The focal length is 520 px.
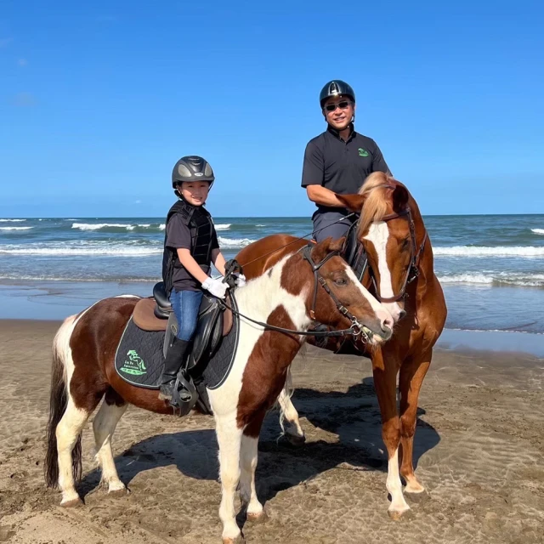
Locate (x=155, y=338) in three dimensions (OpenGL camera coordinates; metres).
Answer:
(-0.83, -0.48, -3.70)

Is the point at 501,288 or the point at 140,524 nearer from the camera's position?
the point at 140,524

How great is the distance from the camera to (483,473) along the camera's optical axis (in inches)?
174

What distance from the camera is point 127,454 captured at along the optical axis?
191 inches

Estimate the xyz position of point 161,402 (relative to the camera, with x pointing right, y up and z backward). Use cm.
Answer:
(-77, -91, -362)

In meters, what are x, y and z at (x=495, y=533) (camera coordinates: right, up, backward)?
(1.53, -1.78, -3.53)

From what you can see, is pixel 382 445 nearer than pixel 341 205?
No

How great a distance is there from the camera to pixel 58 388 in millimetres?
4004

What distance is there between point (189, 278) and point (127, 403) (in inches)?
53.2

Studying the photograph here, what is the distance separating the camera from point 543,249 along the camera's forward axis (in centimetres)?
2402

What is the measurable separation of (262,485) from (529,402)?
3.67m

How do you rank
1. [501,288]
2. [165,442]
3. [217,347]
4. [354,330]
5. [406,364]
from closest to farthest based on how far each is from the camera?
[354,330] → [217,347] → [406,364] → [165,442] → [501,288]

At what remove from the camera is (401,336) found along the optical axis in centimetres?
385

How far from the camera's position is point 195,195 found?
369 cm

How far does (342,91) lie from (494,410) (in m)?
3.99

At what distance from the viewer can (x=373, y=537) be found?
3.53m

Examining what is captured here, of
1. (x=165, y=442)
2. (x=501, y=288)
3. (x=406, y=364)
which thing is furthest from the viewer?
(x=501, y=288)

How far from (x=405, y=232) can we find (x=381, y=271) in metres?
0.34

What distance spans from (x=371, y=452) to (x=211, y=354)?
2390 mm

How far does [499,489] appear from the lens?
4.14 m

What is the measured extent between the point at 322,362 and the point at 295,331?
16.7 feet

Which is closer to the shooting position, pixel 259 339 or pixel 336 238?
pixel 259 339

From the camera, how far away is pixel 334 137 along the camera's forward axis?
463 cm
